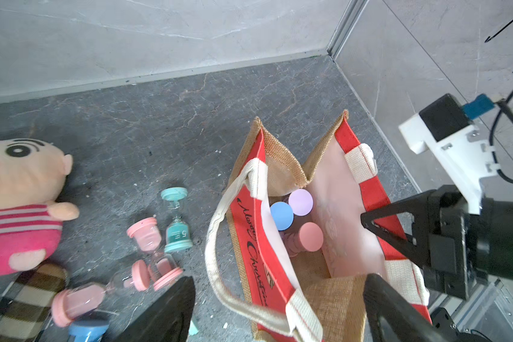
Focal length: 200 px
hey, quick one: which side does the bag @ 342,194 need to scoot toward to be centred horizontally in the picture?
Left.
Say the robot moves its gripper 33 cm forward in the direction it's pointing. Would the fingertips end up short of where they'd be level with the bag @ 342,194?
No.
Relative to the lilac-capped hourglass @ 300,202, is the gripper positioned on the left or the right in this image?
Left.
In this gripper-camera shot, is the pink-capped hourglass @ 311,236 positioned within 40 cm of the fingertips, measured point to point?
Yes.
Does a 10 cm forward stroke of the gripper carry the fingertips past the blue-capped hourglass @ 281,215?
No.
